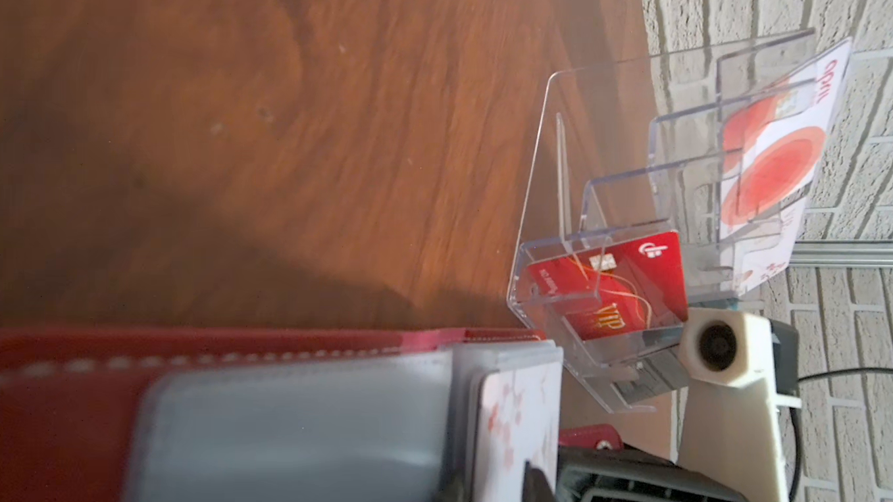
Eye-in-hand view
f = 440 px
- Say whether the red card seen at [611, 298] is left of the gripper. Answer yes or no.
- no
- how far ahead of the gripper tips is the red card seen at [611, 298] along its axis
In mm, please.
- The red card seen at [611, 298]: 88 millimetres.
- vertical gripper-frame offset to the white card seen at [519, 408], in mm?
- Move 8 millimetres up.
